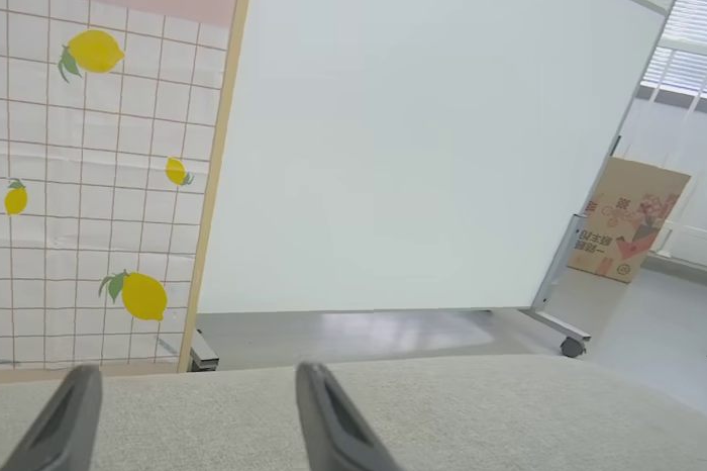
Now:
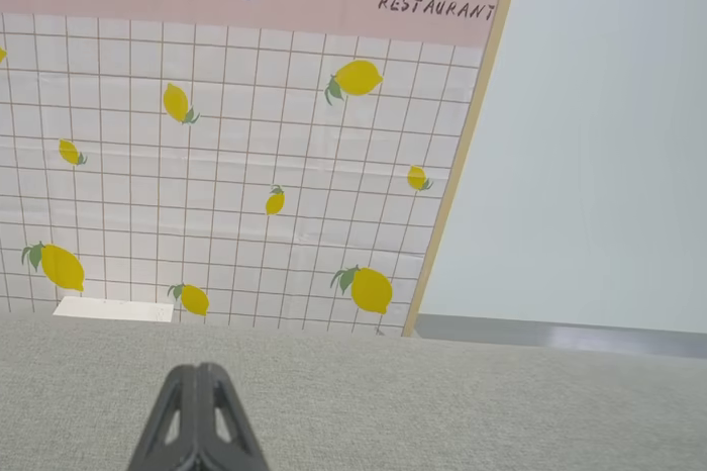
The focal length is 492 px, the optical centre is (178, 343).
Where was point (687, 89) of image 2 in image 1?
[411, 88]
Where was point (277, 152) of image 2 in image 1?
[8, 137]
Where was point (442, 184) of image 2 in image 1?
[203, 178]
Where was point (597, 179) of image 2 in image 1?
[344, 174]
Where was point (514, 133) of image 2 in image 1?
[269, 127]
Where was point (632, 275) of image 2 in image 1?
[379, 262]
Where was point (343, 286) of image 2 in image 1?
[113, 294]
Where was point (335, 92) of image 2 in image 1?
[71, 67]
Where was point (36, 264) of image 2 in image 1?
out of view
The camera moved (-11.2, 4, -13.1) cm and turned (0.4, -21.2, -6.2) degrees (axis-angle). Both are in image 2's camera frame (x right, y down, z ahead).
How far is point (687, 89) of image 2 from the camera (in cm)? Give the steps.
Same point in image 1: (411, 88)
Lens distortion: too large to triangulate
Estimated depth ≈ 89.2 cm
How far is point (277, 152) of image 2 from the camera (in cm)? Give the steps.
Same point in image 1: (8, 137)
Lens distortion: small
With the camera's turn undone = (8, 137) rotated by (-0.4, 21.2, 6.2) degrees = (218, 144)
Disparity in x = 218 - 277 = -59 px
Pixels from centre = 218 - 178 = 40 px
Depth = (focal length × move right - pixels from centre × move ahead) / disparity = (492 × (-11.2) - 40 × (-13.1)) / (-59) = (-5510.4 - (-524)) / (-59) = -4986.4 / (-59) = 84.5 cm
